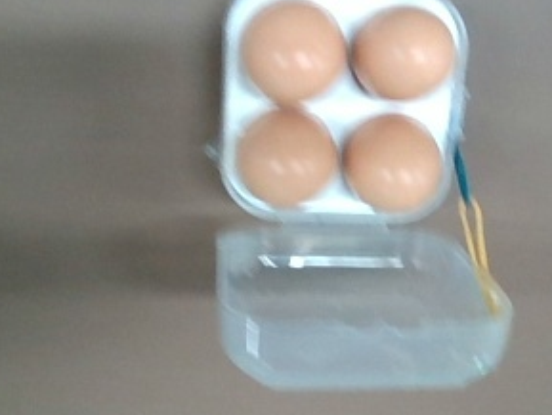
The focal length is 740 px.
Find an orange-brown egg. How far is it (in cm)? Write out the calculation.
Position in the image: (285, 150)
Opposite edges: (241, 179), (328, 135)
Size in the image = √((328 - 241)² + (179 - 135)²) = 97 px
Physical size ≈ 4.1 cm
Depth = focal length × physical size / size in the image = 740 × 4.1 / 97 = 31.3 cm
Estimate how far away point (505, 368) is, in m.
0.41
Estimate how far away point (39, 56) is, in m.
0.33
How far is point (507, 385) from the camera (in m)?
0.42
